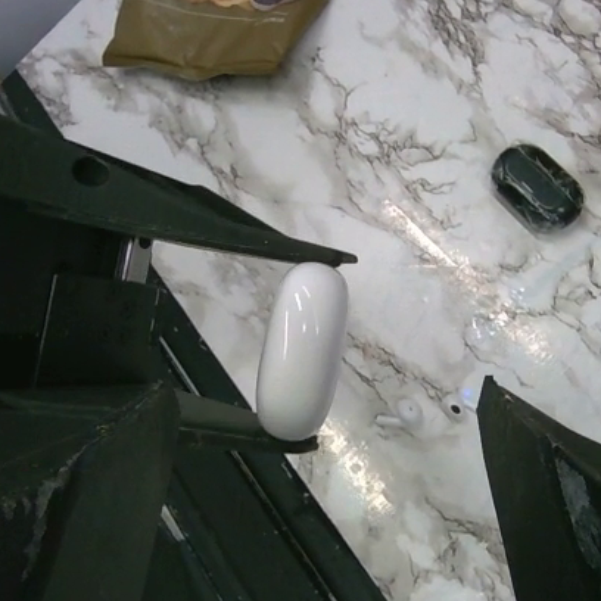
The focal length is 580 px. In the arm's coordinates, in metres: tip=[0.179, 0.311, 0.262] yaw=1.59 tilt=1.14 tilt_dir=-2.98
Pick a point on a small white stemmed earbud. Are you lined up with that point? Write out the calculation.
Small white stemmed earbud: pixel (407, 417)
Where the gripper would land, going straight down: (450, 441)
Gap right in the image ≈ -0.029 m
Gap up in the image ≈ 0.017 m
Image right, in the arm's axes = (cos(yaw), sin(yaw)) = (cos(1.59), sin(1.59)) = (-0.019, 1.000)
Image up, in the arm's axes = (-sin(yaw), cos(yaw)) = (-1.000, -0.019)
Move = gap right × image right + gap up × image up = -0.029 × (-0.019, 1.000) + 0.017 × (-1.000, -0.019) = (-0.016, -0.029) m
New position = tip + move = (0.179, 0.311) + (-0.016, -0.029) = (0.163, 0.282) m
Length of the move = √((-0.016)² + (-0.029)²) = 0.033 m
Lined up (within 0.02 m)? 0.033 ≥ 0.02, so no
